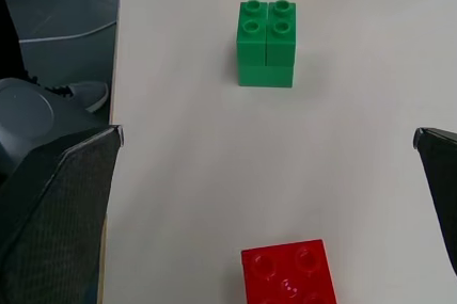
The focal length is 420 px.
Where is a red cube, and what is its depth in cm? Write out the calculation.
Pixel: (289, 289)
Edges: (245, 298), (332, 286)
Span in pixels = √((332 - 245)² + (298 - 286)²) = 88 px
Physical span ≈ 3.0 cm
Depth = focal length · physical span / span in pixels = 420 · 3.0 / 88 = 14.3 cm
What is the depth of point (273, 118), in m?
0.23
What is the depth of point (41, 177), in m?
0.07
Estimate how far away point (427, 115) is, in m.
0.23
